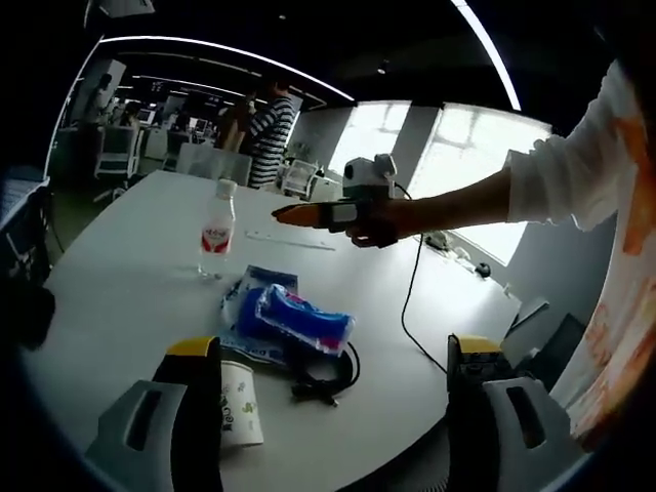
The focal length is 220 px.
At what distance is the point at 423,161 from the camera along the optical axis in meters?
2.80

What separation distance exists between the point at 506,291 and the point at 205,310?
1.79m

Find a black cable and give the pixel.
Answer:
(330, 377)

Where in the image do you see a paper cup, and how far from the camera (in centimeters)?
(239, 405), 13.1 centimeters

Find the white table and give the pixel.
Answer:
(123, 267)

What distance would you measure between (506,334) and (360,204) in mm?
810

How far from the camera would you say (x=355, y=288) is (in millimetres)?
526

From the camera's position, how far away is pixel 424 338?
0.42 meters

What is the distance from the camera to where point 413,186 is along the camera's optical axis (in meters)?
2.92

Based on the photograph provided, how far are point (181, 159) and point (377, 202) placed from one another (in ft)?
3.60

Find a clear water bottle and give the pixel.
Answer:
[215,229]

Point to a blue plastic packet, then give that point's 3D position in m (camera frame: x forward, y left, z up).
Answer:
(303, 318), at (0.291, 0.043, -0.106)

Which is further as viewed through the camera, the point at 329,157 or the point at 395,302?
the point at 329,157

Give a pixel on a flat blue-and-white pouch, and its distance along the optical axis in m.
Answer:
(249, 308), 0.300 m

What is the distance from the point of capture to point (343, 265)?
24.74 inches

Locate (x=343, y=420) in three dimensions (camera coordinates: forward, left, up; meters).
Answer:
(0.196, -0.012, -0.215)

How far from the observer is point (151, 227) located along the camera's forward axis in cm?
37.7

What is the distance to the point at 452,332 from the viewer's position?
47.9cm

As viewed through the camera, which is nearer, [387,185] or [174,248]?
[387,185]

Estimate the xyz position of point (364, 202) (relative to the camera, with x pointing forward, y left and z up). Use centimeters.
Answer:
(29.5, -4.2, 5.6)

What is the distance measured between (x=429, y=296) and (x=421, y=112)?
3.31 meters

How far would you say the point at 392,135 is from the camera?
334.0 cm

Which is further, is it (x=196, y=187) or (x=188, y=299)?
(x=196, y=187)
